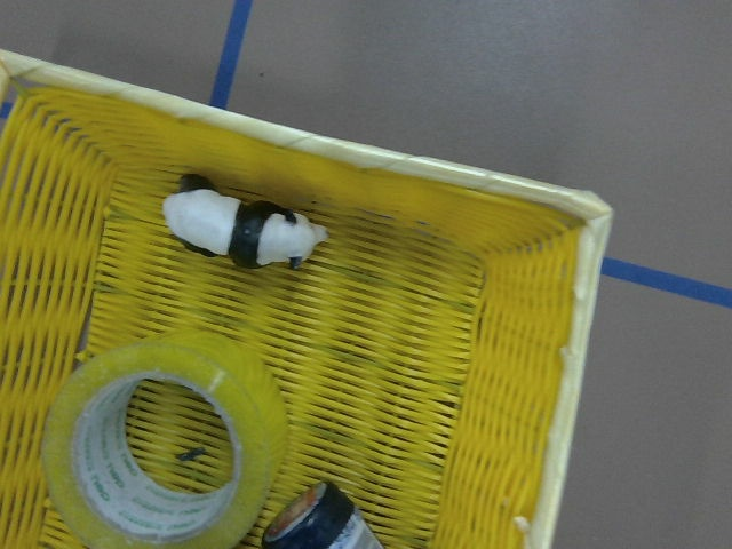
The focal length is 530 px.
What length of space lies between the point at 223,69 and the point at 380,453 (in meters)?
0.238

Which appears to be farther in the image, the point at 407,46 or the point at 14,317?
the point at 407,46

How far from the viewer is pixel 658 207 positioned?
0.297 meters

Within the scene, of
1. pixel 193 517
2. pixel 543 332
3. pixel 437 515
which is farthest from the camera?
pixel 437 515

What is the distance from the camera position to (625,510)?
0.299 meters

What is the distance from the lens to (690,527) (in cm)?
29.8

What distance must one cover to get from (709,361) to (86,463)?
13.37 inches

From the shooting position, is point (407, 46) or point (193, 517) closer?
point (193, 517)

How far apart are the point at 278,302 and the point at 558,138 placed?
184 millimetres

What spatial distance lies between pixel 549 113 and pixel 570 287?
120 mm

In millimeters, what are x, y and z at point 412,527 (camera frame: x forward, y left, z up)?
(293, -26, -142)

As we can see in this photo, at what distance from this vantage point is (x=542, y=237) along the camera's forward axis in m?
0.245

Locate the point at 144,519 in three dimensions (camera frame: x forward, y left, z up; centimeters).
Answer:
(26.9, 11.3, -12.6)

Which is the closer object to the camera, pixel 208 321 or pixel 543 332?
pixel 543 332

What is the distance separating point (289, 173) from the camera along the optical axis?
0.266 metres

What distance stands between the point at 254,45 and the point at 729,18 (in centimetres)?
26.9

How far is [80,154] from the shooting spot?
280 mm

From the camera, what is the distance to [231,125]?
0.237 m

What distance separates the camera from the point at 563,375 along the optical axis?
22.6 cm

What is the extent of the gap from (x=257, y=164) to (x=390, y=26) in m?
0.116

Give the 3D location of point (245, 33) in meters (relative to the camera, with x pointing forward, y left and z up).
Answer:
(0.306, 0.070, 0.139)

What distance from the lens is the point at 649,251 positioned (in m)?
0.297

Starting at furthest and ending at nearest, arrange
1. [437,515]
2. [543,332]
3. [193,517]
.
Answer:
[437,515], [193,517], [543,332]
